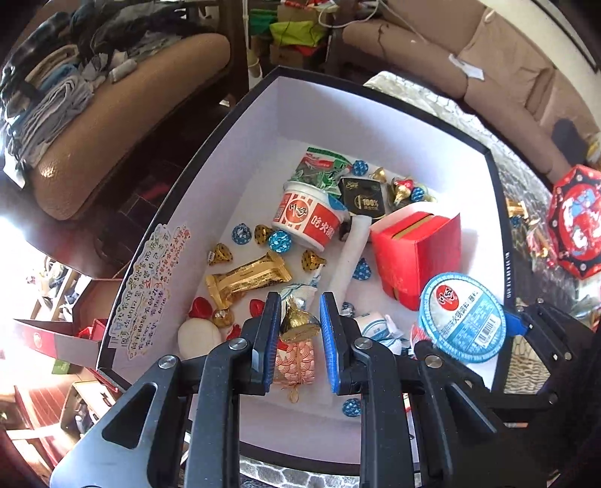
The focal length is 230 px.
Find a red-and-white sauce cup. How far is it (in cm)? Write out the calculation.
Location: (312, 218)
Opposite edges: (280, 202), (336, 229)
Size in the image = √((336 − 280)² + (229 − 202)²) = 62 px
Actual size ≈ 5.8 cm
Distance = focal length × actual size / size in the image = 230 × 5.8 / 62 = 21.5 cm
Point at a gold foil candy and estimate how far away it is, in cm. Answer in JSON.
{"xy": [299, 319], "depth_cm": 11.6}
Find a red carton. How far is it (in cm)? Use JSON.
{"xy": [417, 248], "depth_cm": 17.3}
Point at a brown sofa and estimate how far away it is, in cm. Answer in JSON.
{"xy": [124, 124], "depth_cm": 37.1}
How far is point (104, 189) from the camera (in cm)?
40.7
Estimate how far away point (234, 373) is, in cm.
6.6
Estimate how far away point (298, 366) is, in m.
0.17
